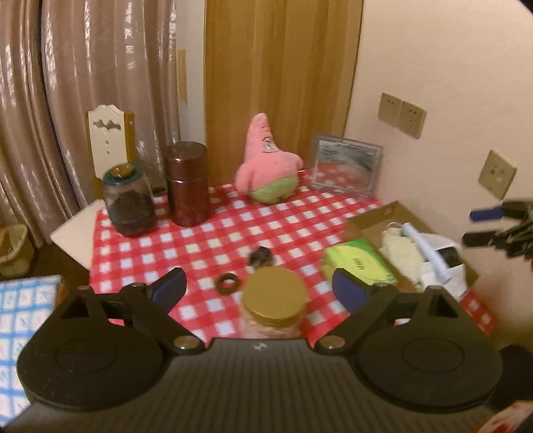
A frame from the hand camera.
In the camera view, does sliding the gold lid at 274,295 toward the green packet at 356,256 mean moving it left or right?
Options: right | left
right
Suppose a hand passes sideways just in front of the lens, blocking the green packet at 356,256 earlier than the gold lid at 274,295. From which side, right or left, did it enter?
Options: right | left
right
